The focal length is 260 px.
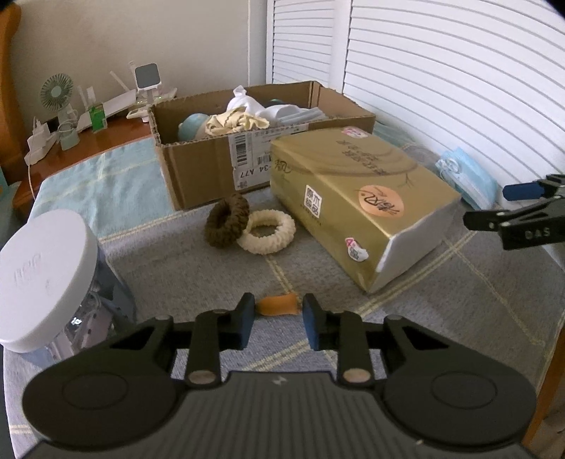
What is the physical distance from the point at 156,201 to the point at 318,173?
0.165m

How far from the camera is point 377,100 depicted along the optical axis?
0.419 metres

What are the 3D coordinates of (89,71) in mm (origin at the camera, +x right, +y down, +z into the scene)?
(-598, -524, 539)

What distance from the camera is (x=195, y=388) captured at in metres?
0.053

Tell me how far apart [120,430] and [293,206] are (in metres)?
0.195

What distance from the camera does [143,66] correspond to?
1.679 ft

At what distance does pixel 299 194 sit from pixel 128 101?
2.303ft

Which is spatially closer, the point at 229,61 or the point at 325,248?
the point at 325,248

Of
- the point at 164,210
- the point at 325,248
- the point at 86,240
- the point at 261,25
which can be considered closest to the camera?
the point at 86,240

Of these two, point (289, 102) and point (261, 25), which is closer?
point (289, 102)

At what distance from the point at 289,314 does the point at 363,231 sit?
68 millimetres

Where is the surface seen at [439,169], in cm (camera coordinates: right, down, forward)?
(20.0, -8.4, 27.6)

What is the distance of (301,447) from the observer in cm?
3.6

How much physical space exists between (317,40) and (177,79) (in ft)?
1.586

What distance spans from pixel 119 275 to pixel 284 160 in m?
0.160

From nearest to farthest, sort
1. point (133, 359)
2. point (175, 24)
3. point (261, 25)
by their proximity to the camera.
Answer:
point (133, 359), point (175, 24), point (261, 25)

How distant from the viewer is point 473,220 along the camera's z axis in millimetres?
185

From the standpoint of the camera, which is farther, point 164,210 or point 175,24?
point 175,24

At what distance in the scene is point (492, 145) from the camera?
25.2 cm

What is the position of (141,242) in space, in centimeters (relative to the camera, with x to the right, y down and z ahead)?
(-11.8, 0.4, 20.4)

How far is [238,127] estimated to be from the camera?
0.236m

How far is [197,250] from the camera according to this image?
7.87 inches

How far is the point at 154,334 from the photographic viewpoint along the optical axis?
0.079 metres
